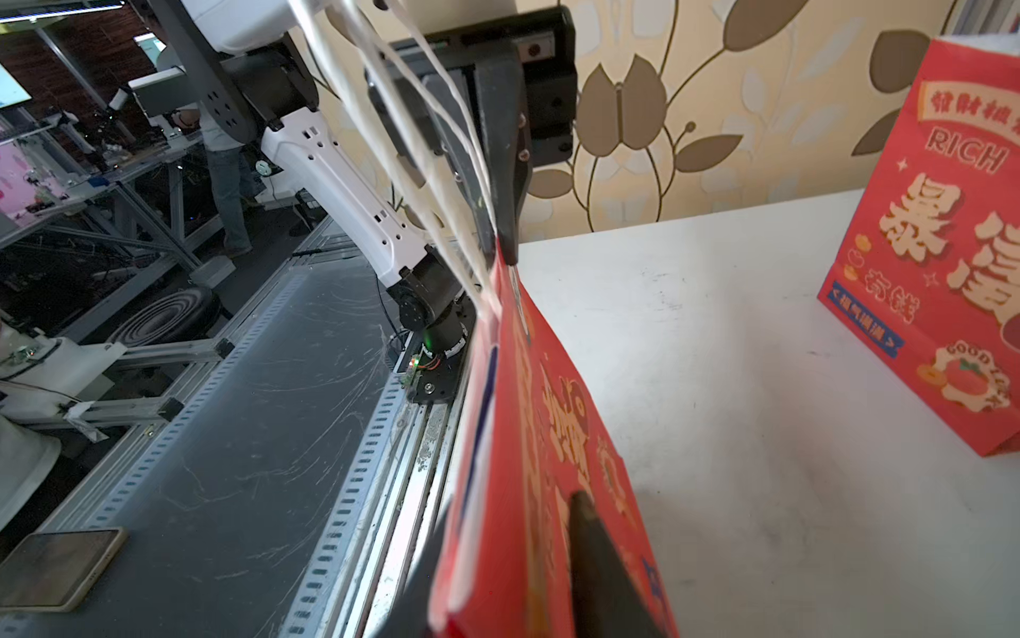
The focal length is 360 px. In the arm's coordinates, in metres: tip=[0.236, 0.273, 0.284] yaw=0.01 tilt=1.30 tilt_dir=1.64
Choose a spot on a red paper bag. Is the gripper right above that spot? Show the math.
Red paper bag: pixel (922, 282)
Spot straight below the gripper: (521, 516)
Error right in the image ≈ 0.335 m
Error up in the image ≈ 0.224 m
Image right, in the arm's axes = (cos(yaw), sin(yaw)) = (cos(0.01), sin(0.01)) = (1.000, 0.010)
Image up, in the arm's axes = (-sin(yaw), cos(yaw)) = (-0.010, 1.000)
Move = error right × image right + error up × image up = 0.335 × (1.000, 0.010) + 0.224 × (-0.010, 1.000) = (0.333, 0.227) m
New position = tip + move = (0.236, 0.273) + (0.333, 0.227) = (0.569, 0.500) m
Distance to move = √(0.333² + 0.227²) = 0.403 m
Lined up (within 0.02 m)? 0.403 ≥ 0.02, so no
